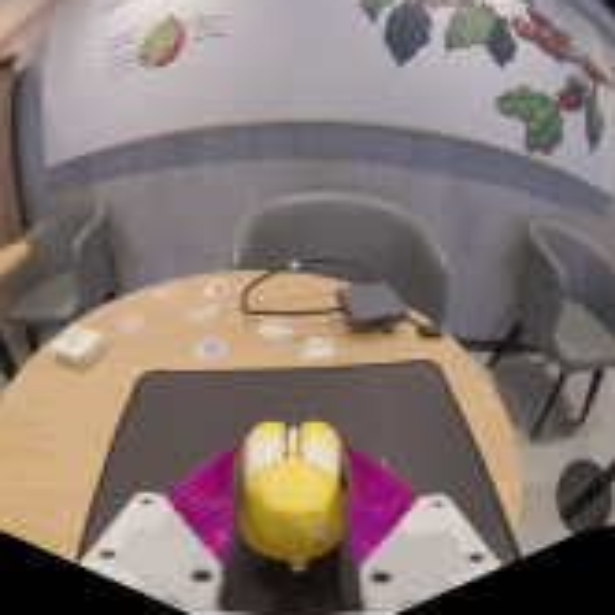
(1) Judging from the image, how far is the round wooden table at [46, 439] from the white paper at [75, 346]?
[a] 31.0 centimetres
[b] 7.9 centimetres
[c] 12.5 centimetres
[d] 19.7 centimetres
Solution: [c] 12.5 centimetres
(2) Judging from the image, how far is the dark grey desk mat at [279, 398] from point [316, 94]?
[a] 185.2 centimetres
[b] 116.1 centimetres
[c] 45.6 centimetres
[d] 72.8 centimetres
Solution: [b] 116.1 centimetres
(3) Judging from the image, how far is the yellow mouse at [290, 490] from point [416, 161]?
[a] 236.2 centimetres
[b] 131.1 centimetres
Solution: [b] 131.1 centimetres
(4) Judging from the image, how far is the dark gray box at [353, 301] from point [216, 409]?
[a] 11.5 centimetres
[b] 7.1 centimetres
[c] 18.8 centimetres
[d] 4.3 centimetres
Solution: [c] 18.8 centimetres
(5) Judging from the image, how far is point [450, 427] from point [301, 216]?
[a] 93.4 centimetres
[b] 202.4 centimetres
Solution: [a] 93.4 centimetres
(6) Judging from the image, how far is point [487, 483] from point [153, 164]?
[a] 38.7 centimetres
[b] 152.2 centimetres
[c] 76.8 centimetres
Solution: [b] 152.2 centimetres
